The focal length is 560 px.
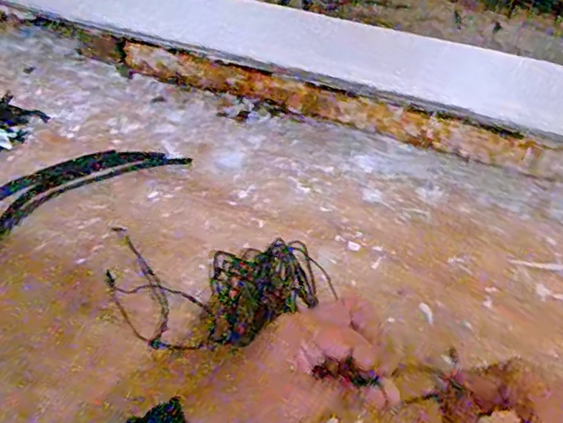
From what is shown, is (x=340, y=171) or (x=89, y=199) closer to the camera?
(x=89, y=199)

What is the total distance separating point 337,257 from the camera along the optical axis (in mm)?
500

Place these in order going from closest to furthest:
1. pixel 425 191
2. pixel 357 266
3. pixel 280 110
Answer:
pixel 357 266 → pixel 425 191 → pixel 280 110

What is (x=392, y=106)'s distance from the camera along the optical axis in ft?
1.90

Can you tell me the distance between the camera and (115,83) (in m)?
0.66

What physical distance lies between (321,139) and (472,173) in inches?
6.40

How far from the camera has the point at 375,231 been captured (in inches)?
20.87

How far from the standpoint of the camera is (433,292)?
47.9cm

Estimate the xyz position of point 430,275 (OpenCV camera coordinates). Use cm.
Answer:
(13.1, 5.6, 49.3)

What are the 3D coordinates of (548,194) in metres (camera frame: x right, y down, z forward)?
(0.269, -0.017, 0.562)

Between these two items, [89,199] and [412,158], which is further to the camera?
[412,158]

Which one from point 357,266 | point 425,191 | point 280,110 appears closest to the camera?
point 357,266

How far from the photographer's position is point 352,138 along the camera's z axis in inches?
23.94

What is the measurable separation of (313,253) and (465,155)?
8.02 inches

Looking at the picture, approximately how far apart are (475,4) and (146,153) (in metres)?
1.33

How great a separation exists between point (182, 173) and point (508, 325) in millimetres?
333

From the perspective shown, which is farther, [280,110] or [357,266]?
[280,110]

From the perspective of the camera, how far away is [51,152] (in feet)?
1.86

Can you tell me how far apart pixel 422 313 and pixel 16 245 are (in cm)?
34.1

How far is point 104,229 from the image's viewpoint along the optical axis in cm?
50.8

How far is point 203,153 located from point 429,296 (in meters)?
0.27

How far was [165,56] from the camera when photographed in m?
0.64

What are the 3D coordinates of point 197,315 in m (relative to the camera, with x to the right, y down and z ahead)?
(-0.066, 0.082, 0.451)
